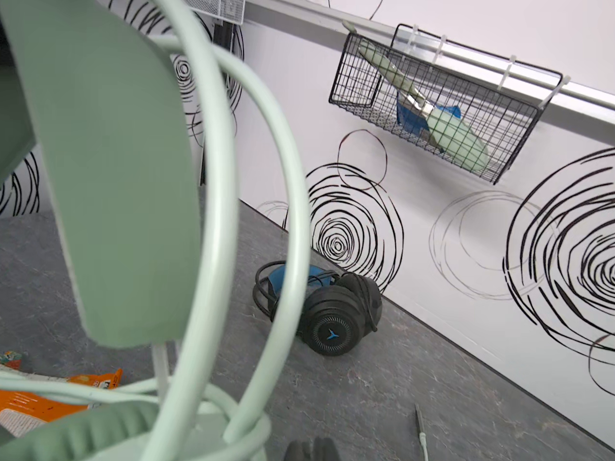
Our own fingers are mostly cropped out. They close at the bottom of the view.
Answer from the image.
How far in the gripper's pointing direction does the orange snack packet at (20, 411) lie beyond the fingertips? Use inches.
5.7 in
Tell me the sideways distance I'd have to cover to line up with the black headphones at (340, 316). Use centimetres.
Right 4.9 cm
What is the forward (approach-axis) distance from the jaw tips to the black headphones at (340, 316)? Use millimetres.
326 mm
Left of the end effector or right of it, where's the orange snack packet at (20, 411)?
Left
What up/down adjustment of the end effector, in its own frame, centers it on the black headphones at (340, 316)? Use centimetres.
Down 18.0 cm
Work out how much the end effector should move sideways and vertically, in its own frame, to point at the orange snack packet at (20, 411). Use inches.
Left 10.0 in, down 5.8 in
